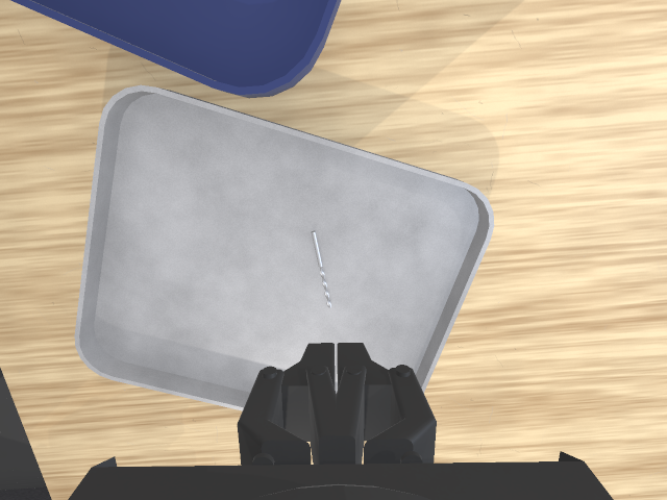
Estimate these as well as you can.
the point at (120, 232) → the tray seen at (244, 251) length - 8 centimetres
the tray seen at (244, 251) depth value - 26 centimetres
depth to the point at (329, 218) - 25 centimetres
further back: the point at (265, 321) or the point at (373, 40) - The point at (265, 321)
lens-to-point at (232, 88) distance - 21 centimetres
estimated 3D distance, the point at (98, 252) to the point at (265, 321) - 12 centimetres
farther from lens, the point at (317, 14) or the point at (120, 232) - The point at (120, 232)
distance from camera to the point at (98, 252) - 25 centimetres
